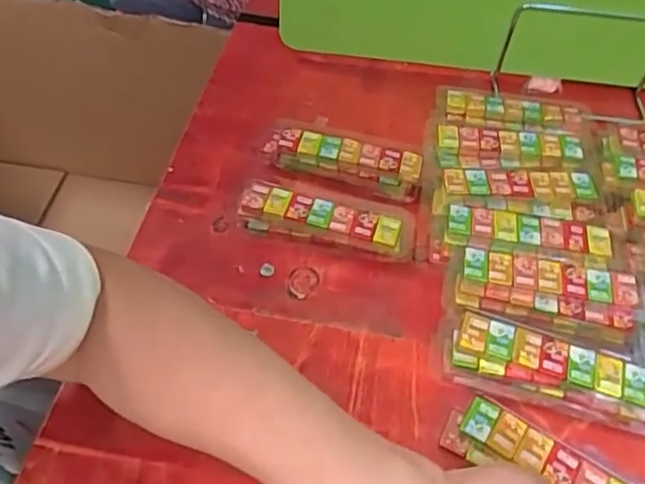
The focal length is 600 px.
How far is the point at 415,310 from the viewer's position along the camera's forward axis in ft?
1.437

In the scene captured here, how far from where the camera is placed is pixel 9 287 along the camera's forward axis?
0.890 ft

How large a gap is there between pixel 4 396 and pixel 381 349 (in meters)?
0.550

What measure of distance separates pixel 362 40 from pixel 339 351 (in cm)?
31.3

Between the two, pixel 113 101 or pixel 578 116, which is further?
pixel 113 101

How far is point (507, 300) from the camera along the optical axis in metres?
0.420

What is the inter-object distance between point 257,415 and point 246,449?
1.8cm

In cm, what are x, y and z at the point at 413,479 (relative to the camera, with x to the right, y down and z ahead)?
(4.4, 11.4, 29.4)

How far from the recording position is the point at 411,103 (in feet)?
1.909

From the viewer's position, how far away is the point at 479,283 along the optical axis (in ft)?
1.380

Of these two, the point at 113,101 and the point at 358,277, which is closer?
the point at 358,277

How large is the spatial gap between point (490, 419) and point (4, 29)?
78.3 cm

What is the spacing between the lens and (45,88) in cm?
87.1

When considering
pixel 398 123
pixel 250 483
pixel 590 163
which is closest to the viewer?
pixel 250 483

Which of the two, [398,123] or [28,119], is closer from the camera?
[398,123]

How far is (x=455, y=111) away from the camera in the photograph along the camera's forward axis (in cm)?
53.7

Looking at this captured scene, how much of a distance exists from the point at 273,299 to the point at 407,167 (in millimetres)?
159

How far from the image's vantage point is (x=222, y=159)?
0.519 metres

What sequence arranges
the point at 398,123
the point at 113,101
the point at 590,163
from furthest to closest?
the point at 113,101 → the point at 398,123 → the point at 590,163

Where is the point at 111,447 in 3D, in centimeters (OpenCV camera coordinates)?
(-12.6, 12.2, 36.7)

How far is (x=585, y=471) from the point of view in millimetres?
357

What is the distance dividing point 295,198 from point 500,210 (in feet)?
0.517

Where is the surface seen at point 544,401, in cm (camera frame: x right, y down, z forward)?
(14.2, 10.2, 38.9)
